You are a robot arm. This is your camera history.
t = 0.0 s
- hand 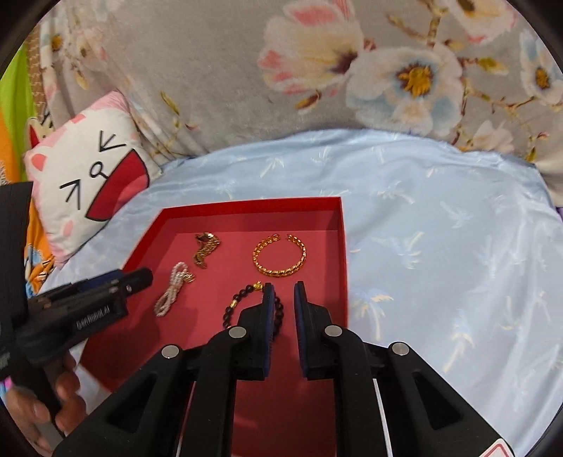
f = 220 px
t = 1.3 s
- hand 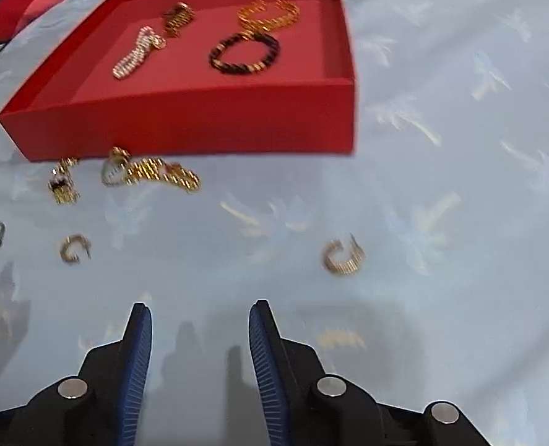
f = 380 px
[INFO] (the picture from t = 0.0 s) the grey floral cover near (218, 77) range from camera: 312 mm.
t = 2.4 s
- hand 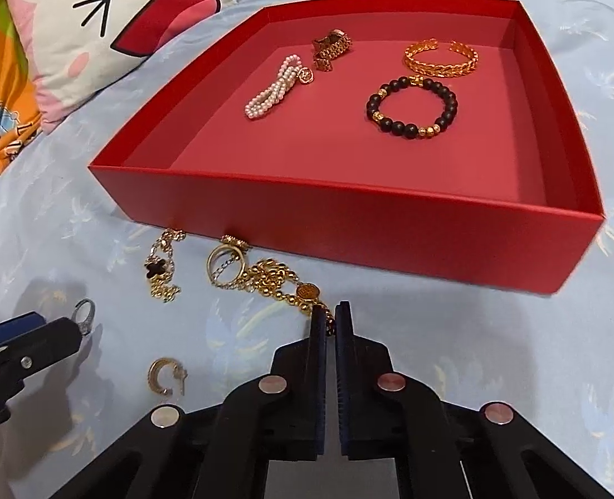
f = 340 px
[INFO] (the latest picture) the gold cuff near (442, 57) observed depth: 232 mm.
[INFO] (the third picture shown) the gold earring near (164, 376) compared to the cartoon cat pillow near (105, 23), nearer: The gold earring.
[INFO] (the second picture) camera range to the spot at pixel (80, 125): 218 mm.
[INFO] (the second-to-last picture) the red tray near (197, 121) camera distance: 209 mm.
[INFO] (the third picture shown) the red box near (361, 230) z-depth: 124 mm.
